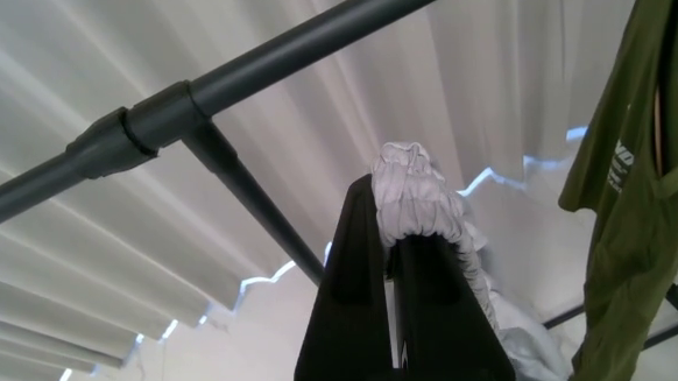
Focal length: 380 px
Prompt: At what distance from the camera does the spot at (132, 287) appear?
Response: approximately 1.288 metres

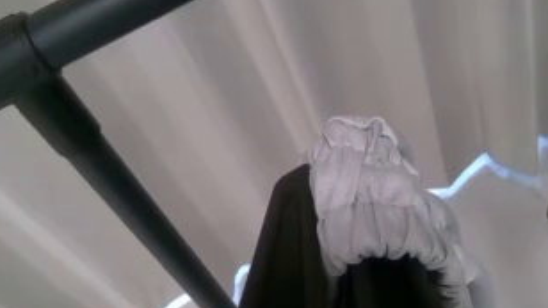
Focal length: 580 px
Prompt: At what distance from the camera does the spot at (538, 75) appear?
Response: approximately 1.276 metres

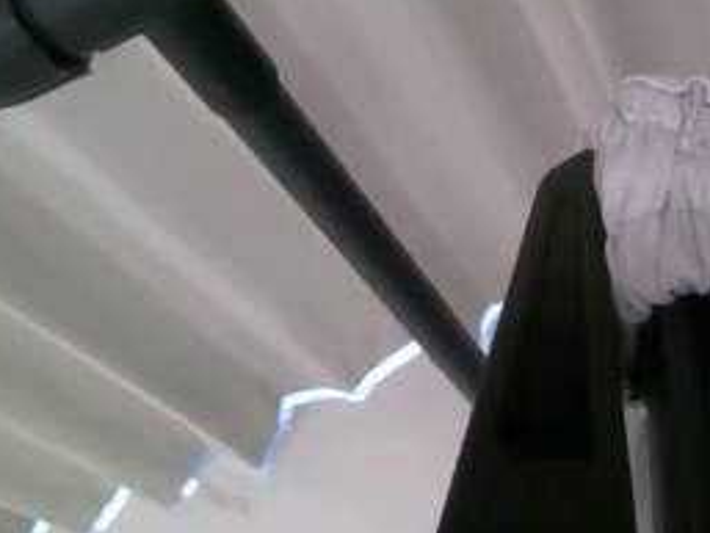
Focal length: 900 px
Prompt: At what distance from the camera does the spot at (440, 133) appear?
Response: approximately 1.190 metres

